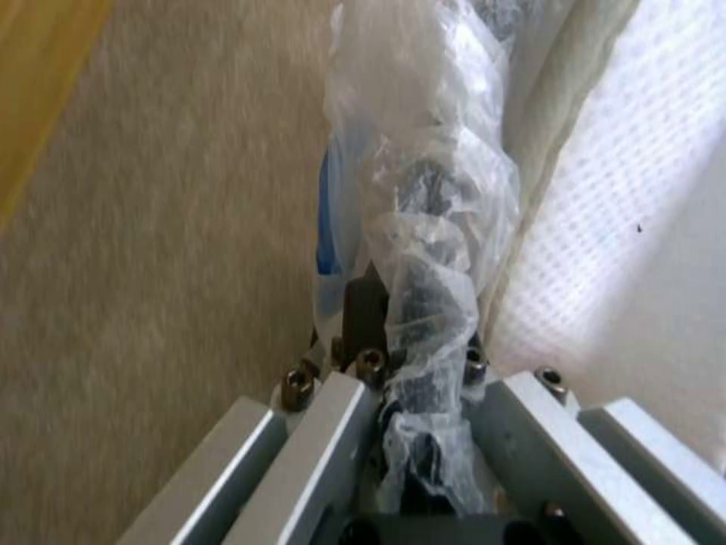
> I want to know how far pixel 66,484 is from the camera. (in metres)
0.320 m
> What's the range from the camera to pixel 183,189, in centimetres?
39.2 cm
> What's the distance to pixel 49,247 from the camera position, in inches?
13.7 in
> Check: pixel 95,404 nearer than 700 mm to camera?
yes
